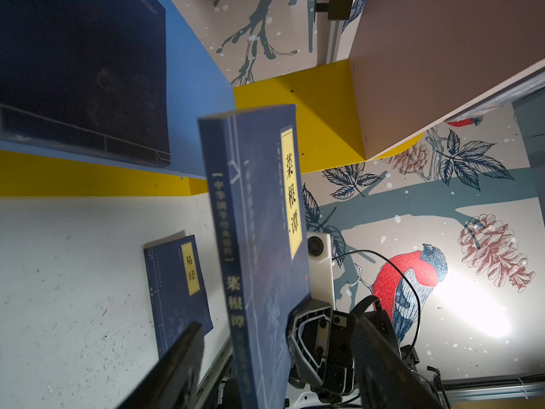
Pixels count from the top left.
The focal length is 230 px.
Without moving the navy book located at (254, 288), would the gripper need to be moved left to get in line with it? yes
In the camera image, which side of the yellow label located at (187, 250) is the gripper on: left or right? right
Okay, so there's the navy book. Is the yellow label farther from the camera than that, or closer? farther
